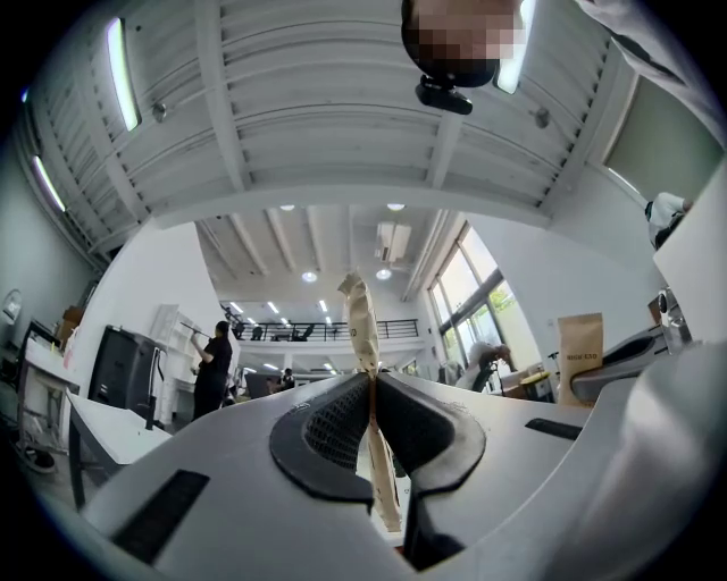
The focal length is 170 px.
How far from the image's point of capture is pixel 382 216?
4.875 metres

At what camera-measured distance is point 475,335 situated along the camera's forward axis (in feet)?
12.622

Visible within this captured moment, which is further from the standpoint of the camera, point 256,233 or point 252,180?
point 256,233

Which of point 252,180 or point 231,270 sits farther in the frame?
point 231,270

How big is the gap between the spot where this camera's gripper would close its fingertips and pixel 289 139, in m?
1.841

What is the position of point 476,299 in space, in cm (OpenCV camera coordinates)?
(264.4, 24.3, 370.8)

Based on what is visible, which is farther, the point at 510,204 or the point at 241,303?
the point at 241,303

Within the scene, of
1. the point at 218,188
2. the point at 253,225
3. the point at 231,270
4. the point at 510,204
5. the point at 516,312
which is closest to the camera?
the point at 218,188

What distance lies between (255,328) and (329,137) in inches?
261.40

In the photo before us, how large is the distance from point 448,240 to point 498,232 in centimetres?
183.0

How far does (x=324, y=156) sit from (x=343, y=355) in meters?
5.644

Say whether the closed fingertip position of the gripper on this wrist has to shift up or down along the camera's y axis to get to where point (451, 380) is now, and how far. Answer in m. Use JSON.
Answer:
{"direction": "down", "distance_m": 2.309}

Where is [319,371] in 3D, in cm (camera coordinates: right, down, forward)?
(-172.6, 307.8, 588.3)

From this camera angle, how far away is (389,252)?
529.4cm

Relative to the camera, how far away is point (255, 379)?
4.739ft

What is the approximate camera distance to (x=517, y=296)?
7.516 feet

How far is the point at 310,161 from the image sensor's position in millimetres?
1353

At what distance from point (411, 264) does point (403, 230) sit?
1.787 meters

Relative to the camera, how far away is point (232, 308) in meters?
5.809

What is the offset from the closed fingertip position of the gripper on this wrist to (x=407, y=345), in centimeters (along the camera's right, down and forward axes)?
(145.8, 198.6, 578.7)

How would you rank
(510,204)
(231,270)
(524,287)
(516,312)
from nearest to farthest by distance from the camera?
(510,204), (524,287), (516,312), (231,270)

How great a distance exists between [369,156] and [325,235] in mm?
4278

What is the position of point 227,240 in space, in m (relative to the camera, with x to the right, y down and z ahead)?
(-4.779, -1.693, 4.860)

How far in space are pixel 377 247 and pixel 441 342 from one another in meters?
3.681

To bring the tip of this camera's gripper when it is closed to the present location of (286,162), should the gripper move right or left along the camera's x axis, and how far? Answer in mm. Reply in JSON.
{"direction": "left", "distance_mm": 760}

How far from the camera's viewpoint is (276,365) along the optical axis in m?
5.720

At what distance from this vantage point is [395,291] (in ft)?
23.026
